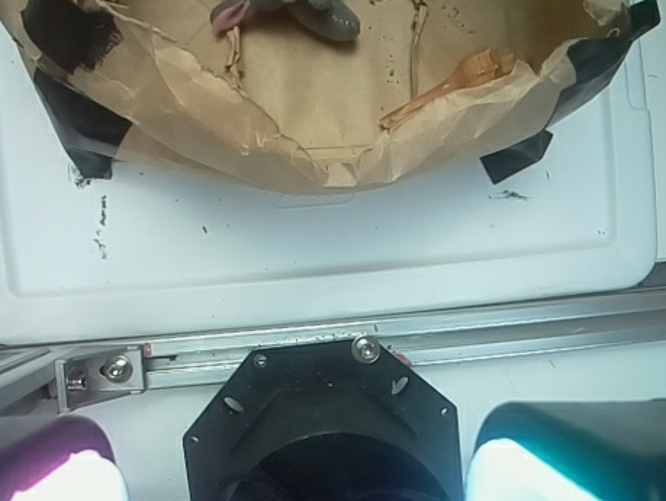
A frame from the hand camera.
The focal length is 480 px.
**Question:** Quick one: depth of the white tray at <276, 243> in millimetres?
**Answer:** 285

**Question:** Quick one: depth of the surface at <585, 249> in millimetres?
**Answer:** 301

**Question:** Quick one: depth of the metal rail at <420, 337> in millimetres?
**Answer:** 286

